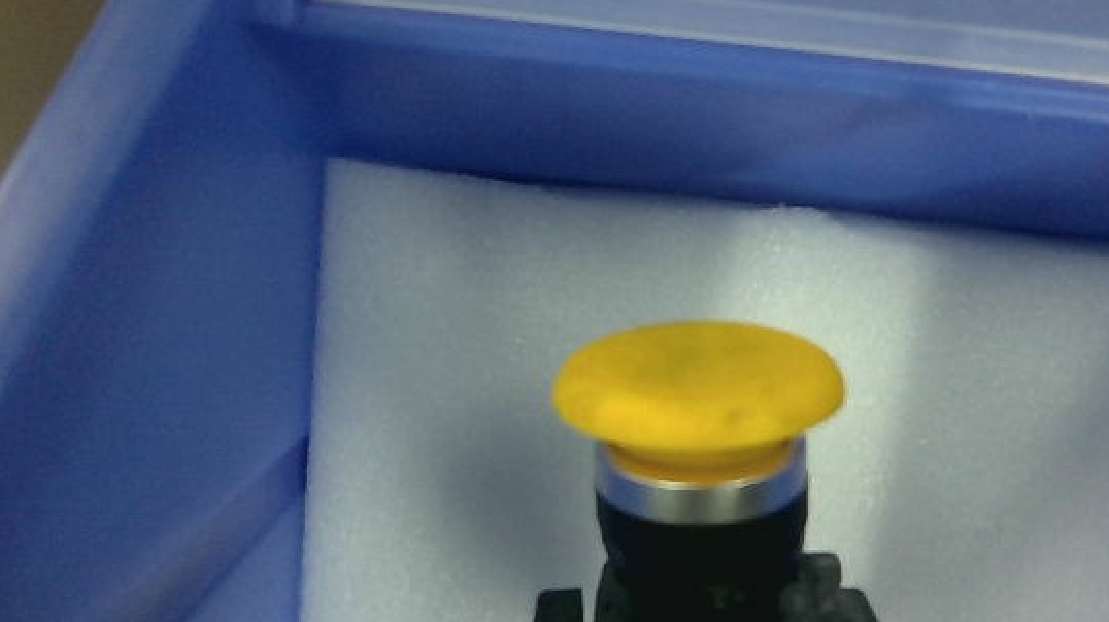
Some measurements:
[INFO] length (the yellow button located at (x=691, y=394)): 43 millimeters
